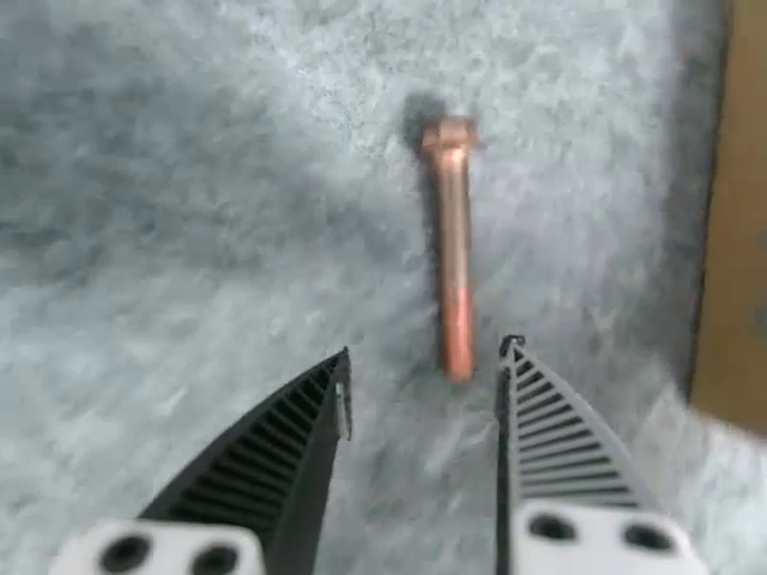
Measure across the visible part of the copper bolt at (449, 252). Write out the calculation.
Actual size: about 7.8 cm
Endpoints: (449, 116), (449, 375)
Apparent size = 375 - 116 = 259 px
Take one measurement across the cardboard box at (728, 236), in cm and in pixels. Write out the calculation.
Actual size: about 13.6 cm
Endpoints: (728, 46), (728, 421)
Apparent size = 421 - 46 = 375 px
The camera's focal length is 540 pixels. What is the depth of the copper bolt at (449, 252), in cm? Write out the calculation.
Distance = focal length * actual size / apparent size = 540 * 7.8 / 259 = 16.3 cm
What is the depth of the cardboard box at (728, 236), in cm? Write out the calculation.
Distance = focal length * actual size / apparent size = 540 * 13.6 / 375 = 19.6 cm
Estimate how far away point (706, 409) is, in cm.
19.2
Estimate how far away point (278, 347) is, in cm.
16.1
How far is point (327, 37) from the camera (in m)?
0.16
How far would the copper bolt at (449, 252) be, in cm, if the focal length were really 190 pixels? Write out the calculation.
Distance = focal length * actual size / apparent size = 190 * 7.8 / 259 = 5.7 cm
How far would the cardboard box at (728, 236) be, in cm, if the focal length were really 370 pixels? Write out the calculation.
Distance = focal length * actual size / apparent size = 370 * 13.6 / 375 = 13.4 cm
